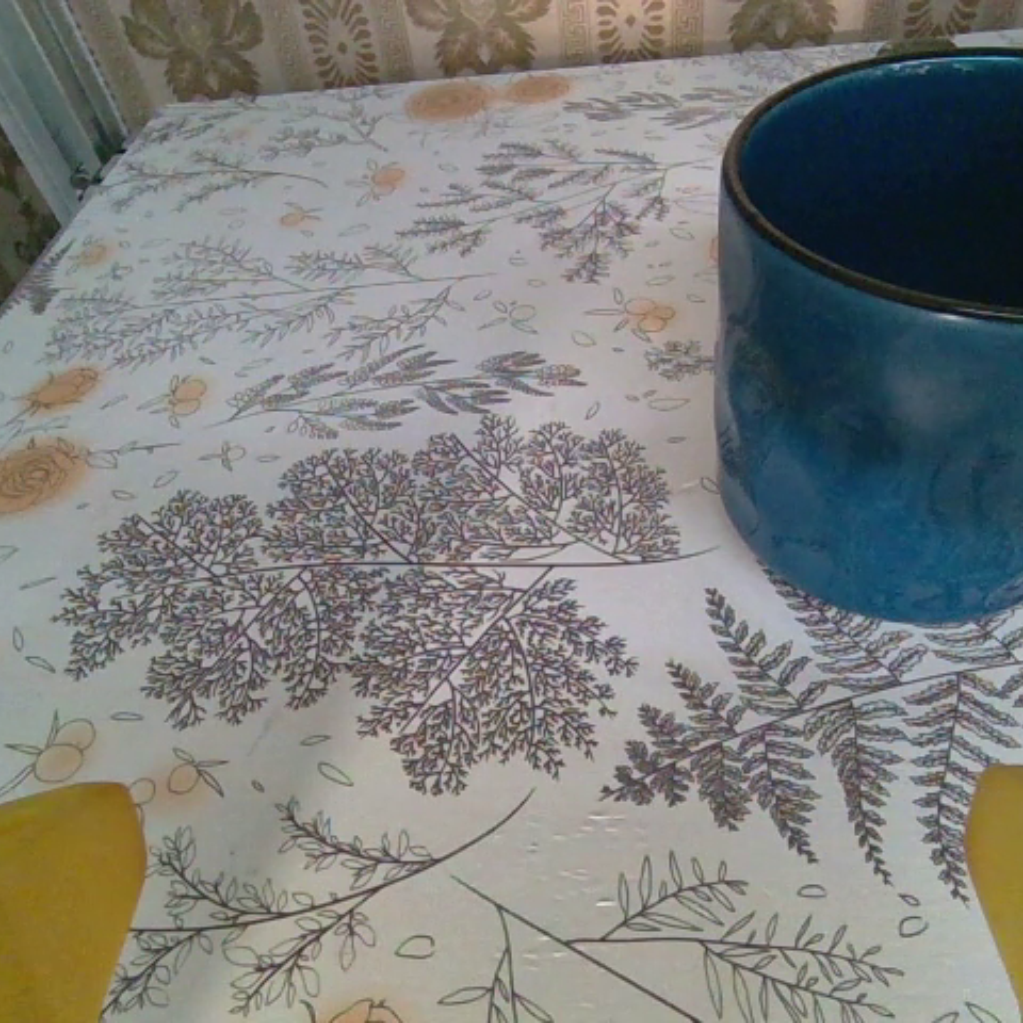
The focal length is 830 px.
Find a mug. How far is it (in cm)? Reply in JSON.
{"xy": [966, 233], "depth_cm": 17.9}
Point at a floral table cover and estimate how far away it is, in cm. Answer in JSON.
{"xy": [303, 523], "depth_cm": 21.9}
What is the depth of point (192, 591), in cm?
20.8
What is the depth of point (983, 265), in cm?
18.2
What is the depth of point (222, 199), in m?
0.339
